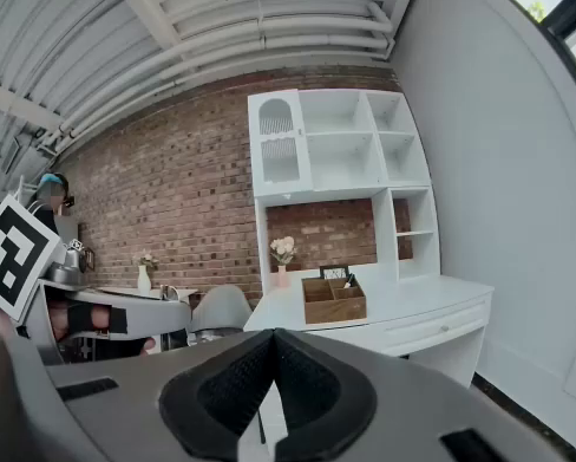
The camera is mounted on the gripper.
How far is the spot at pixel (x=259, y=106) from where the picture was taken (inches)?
about 36.7 inches
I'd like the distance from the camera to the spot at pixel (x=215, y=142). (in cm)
about 126.7 centimetres
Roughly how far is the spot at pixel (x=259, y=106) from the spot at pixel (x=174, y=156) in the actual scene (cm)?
about 86.2 centimetres
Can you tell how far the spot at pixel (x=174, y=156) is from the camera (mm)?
about 1279 millimetres
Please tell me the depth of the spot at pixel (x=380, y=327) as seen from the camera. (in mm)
about 484 millimetres
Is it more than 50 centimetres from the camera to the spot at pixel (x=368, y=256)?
yes
